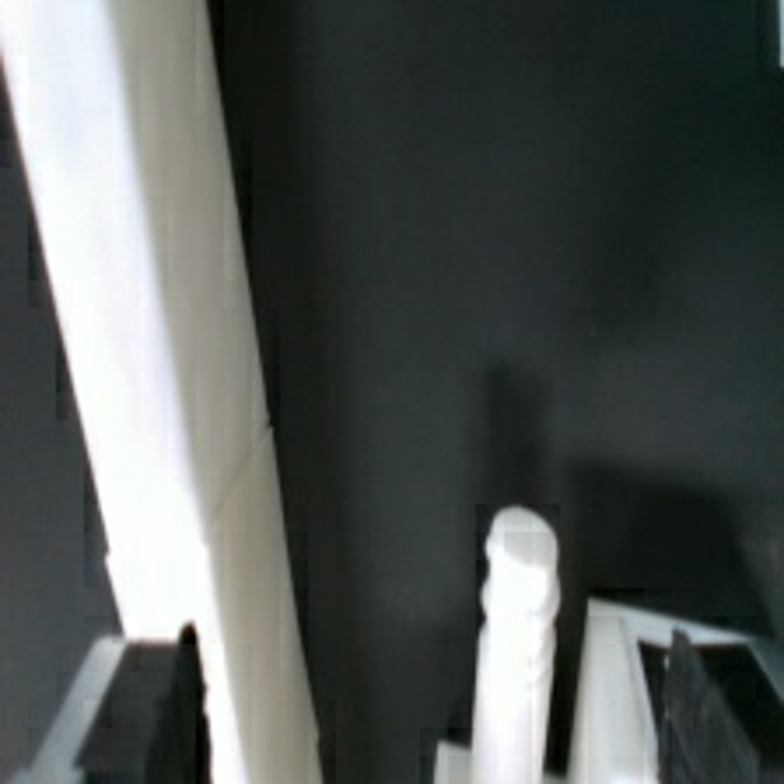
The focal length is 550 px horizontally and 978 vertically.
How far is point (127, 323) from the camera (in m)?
0.095
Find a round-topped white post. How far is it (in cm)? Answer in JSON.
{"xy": [519, 596], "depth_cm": 10.3}
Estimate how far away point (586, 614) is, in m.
0.125
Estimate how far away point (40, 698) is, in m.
0.163
